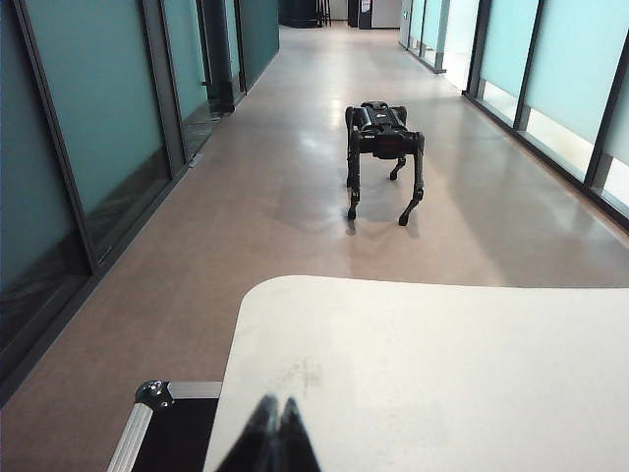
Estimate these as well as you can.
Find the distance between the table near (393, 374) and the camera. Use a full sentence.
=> In this image, the depth of the table near (393, 374) is roughly 0.32 m.
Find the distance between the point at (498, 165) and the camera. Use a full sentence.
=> In this image, the depth of the point at (498, 165) is roughly 2.97 m.
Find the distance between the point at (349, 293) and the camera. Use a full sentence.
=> In this image, the depth of the point at (349, 293) is roughly 0.40 m.
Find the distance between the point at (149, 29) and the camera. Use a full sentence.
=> In this image, the depth of the point at (149, 29) is roughly 2.33 m.
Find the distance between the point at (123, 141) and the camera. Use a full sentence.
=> In this image, the depth of the point at (123, 141) is roughly 2.06 m.
